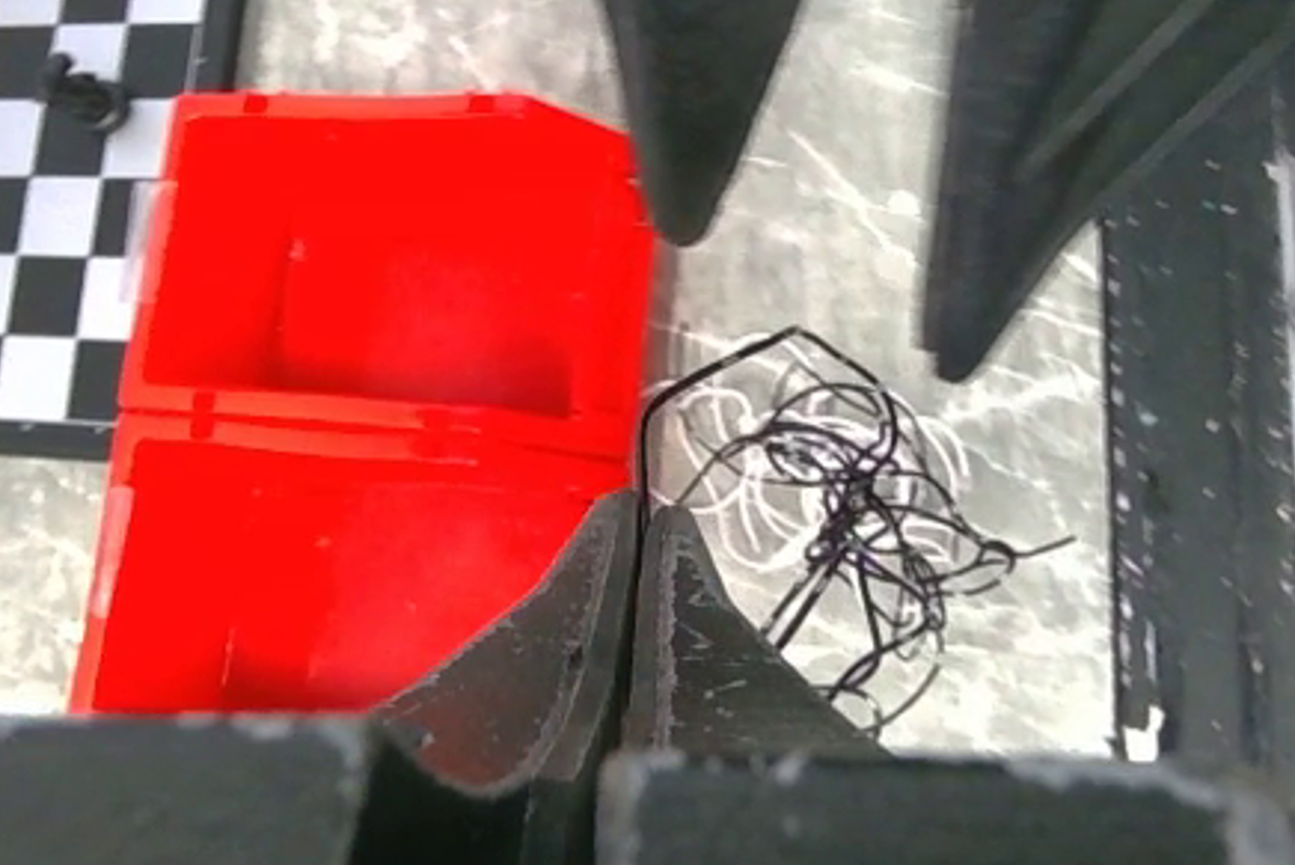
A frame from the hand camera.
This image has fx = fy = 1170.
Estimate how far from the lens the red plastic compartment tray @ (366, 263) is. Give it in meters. 0.491 m
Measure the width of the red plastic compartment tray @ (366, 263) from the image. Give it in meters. 0.118 m
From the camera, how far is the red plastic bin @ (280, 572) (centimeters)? 47.4 cm
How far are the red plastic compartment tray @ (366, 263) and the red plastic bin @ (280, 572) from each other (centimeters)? 13.3 cm
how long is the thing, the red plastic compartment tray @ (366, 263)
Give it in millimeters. 183 mm
